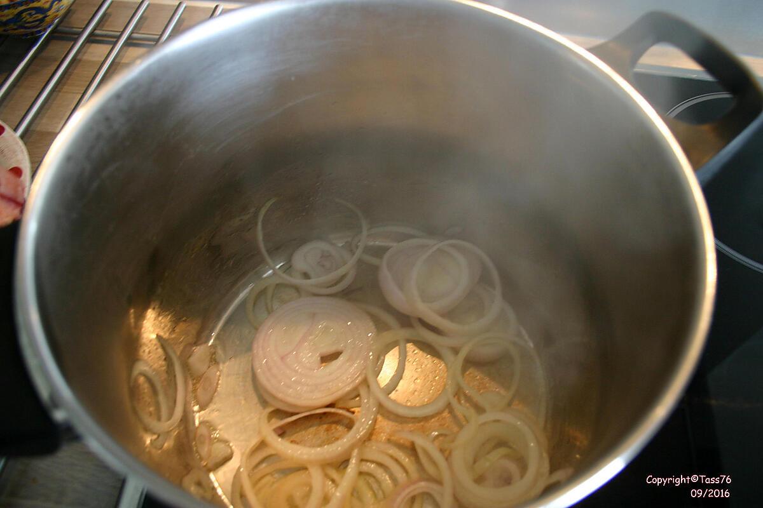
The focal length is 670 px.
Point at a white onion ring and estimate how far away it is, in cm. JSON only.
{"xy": [306, 352], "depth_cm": 28.3}
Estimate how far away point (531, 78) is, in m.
0.24
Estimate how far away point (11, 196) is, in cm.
24.8
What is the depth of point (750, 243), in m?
0.26
